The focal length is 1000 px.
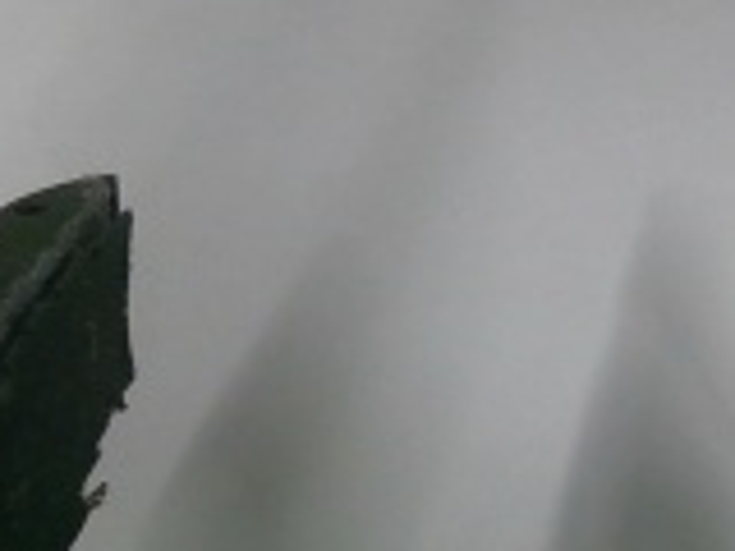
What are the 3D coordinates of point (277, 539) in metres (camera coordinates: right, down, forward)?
(-0.011, 0.031, 0.121)

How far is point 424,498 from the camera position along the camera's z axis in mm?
123

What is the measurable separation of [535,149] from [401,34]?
3.0 cm

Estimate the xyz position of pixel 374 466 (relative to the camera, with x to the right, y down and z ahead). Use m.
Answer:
(0.001, 0.023, 0.125)

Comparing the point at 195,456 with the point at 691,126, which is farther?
the point at 691,126

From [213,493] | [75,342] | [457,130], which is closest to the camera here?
[75,342]

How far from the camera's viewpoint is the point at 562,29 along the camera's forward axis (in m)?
0.160

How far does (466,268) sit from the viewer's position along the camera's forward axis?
0.455ft

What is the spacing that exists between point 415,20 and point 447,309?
0.053 meters

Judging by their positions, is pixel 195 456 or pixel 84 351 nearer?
pixel 84 351

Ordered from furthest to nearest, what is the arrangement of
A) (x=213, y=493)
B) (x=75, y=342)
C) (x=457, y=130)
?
(x=457, y=130), (x=213, y=493), (x=75, y=342)

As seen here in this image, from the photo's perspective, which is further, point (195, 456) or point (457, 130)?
point (457, 130)

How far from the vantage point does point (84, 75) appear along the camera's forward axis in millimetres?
155

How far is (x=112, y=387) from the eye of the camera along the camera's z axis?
88 millimetres

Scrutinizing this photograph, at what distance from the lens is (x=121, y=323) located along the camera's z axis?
90 mm

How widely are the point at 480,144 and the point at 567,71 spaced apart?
0.068 ft

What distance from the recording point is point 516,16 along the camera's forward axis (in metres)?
0.161

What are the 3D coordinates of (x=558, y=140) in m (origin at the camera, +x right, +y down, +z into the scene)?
(0.029, -0.021, 0.150)

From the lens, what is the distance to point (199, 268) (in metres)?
0.139

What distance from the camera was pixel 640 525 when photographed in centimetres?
12.2

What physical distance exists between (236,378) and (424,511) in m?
0.029

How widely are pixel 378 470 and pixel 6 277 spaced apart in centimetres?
6.3
